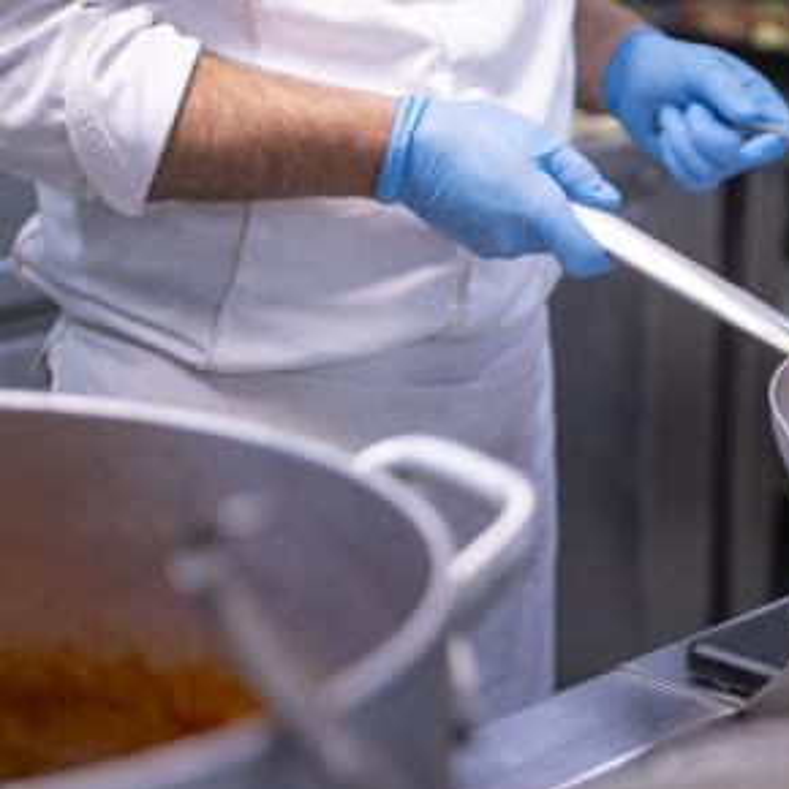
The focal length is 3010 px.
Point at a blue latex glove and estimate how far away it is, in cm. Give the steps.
Position in the image: (493, 183)
Opposite edges: (390, 134), (610, 262)
Apparent size = sqrt((610 - 390)^2 + (262 - 134)^2) = 255 px
True size ≈ 13.6 cm
Distance from the camera = focal length * true size / apparent size = 3010 * 13.6 / 255 = 160.5 cm
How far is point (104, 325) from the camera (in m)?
1.702
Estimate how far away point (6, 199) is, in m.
2.060
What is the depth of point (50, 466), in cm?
113.3
